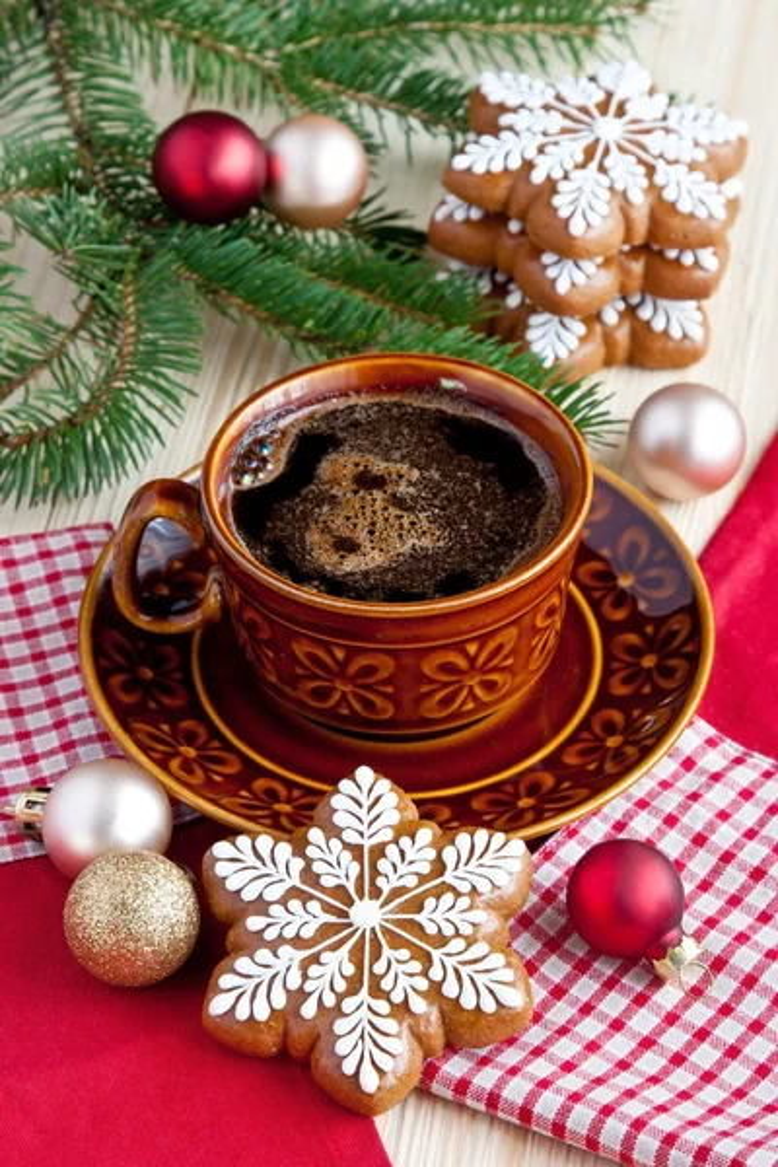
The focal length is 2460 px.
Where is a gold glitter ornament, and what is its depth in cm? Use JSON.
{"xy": [131, 919], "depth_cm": 52.7}
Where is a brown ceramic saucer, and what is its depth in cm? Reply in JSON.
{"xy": [454, 773], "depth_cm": 56.9}
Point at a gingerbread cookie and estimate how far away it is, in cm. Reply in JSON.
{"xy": [368, 942], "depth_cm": 51.8}
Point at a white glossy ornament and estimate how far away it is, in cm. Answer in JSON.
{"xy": [104, 813], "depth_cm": 54.7}
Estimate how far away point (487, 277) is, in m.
0.705
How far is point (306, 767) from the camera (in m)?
0.570
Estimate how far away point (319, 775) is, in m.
0.568
